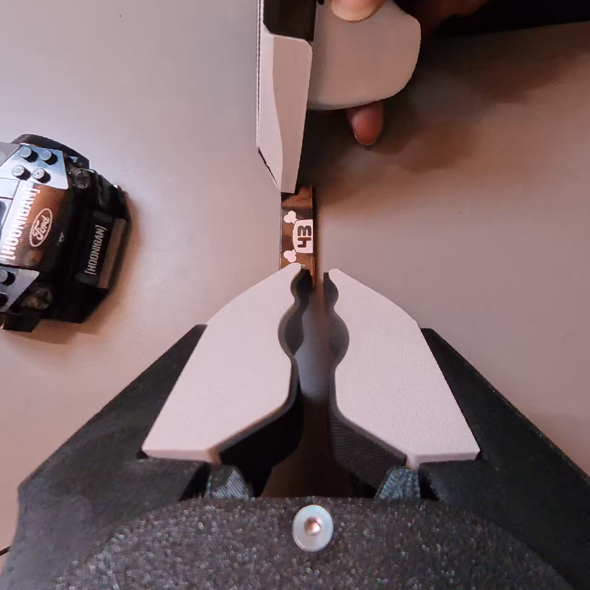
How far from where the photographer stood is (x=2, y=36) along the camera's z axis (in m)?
0.19

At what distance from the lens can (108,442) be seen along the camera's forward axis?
6.7 cm

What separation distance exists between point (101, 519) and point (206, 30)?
21.5cm

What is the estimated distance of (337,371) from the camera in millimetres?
80

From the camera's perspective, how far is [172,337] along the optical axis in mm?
148

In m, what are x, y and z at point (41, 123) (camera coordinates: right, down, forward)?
(-0.123, -0.084, 0.175)

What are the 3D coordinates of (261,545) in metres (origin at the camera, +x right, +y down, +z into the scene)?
(-0.004, 0.035, 0.047)

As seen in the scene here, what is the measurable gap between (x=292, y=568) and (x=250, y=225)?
0.433ft

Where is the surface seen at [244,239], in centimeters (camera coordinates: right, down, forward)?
(-2.2, -2.5, 15.5)

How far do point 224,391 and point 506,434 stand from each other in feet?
0.20

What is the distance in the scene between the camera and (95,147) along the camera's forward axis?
0.17 meters

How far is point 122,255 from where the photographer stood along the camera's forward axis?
6.18 inches

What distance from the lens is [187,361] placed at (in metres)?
0.08

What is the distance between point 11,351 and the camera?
15.1 cm

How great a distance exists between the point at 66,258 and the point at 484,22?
0.22 meters

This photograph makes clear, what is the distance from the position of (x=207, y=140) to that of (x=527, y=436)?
170 millimetres

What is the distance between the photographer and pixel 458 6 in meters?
0.13
